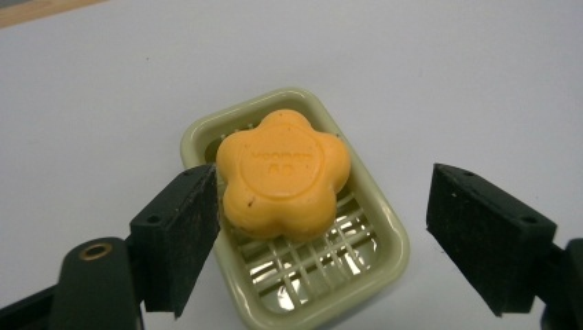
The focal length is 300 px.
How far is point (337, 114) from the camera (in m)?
0.209
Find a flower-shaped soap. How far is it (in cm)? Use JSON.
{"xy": [283, 176], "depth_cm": 13.2}
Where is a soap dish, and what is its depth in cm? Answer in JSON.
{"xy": [384, 233], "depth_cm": 14.4}
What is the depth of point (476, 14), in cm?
25.5
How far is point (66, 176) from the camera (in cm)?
19.0
